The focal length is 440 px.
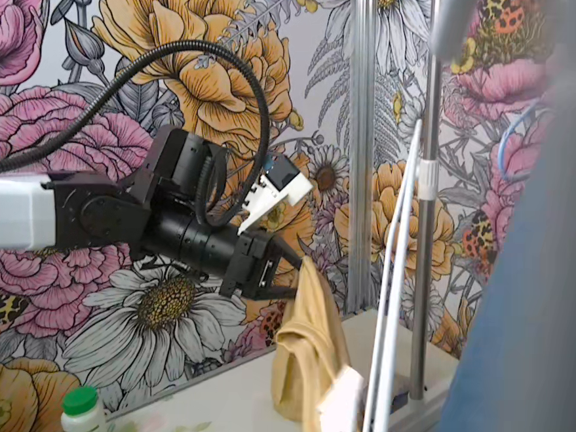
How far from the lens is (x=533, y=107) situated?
2.094ft

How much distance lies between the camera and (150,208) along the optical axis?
0.47 m

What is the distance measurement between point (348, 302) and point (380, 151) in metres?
0.36

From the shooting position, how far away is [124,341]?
83.3 centimetres

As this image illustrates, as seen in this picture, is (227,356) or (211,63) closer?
(211,63)

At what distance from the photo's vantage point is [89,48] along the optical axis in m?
0.68

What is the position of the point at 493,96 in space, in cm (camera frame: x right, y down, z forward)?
(35.4, -19.1, 69.9)

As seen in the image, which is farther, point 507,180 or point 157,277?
point 157,277

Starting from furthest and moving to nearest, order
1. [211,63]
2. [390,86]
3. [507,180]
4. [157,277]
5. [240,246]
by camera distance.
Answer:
[390,86]
[157,277]
[211,63]
[507,180]
[240,246]

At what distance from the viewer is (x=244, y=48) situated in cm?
79.1

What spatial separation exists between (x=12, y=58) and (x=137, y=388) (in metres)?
0.54

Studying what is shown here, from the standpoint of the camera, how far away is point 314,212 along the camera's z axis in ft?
3.21

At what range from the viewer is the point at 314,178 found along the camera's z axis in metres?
0.95

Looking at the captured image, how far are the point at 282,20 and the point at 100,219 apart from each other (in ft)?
1.73

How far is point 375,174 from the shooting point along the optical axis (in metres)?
0.99

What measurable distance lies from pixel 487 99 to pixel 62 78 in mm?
654

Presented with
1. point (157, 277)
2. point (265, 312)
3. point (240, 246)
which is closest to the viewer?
point (240, 246)

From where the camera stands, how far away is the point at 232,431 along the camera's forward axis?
68.8cm

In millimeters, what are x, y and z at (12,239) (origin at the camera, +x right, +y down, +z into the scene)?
(-222, 17, 414)

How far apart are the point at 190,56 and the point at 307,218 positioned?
1.269ft

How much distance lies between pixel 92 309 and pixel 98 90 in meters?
0.33

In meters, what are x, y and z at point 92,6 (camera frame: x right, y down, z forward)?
(-0.264, -0.275, 0.669)
